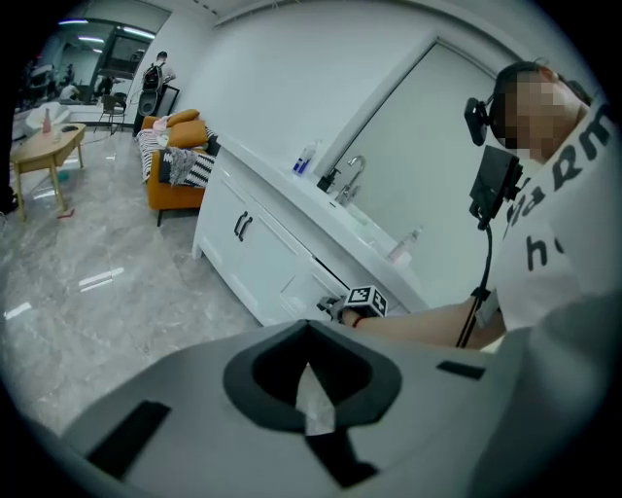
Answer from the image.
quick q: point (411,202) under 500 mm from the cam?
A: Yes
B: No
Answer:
B
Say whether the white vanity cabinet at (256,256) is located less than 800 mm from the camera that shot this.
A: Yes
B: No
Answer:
A
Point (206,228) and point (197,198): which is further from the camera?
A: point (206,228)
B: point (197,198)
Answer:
B
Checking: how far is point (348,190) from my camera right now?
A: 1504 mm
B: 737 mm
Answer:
B
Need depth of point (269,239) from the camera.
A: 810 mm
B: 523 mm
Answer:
B
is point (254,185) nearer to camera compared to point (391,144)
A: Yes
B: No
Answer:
A
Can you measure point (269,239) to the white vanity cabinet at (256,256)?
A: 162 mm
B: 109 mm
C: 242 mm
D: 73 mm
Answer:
B
